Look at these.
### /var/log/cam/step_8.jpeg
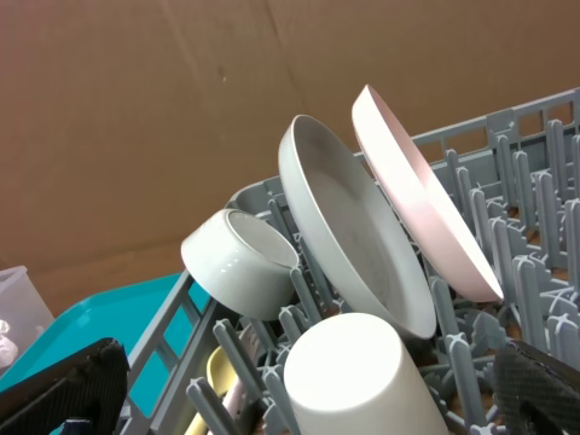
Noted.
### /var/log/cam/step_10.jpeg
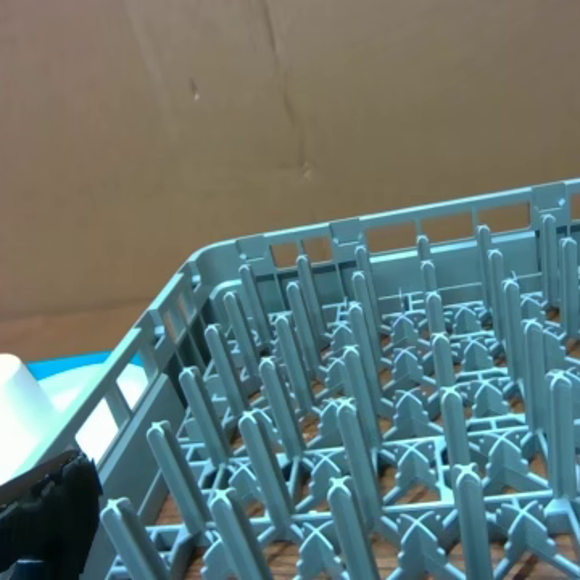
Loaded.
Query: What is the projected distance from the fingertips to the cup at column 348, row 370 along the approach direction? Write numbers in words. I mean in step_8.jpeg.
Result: five centimetres
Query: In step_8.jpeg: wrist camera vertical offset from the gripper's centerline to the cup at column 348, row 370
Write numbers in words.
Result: six centimetres down
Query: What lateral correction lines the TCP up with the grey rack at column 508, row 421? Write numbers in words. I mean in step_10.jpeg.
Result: eleven centimetres right
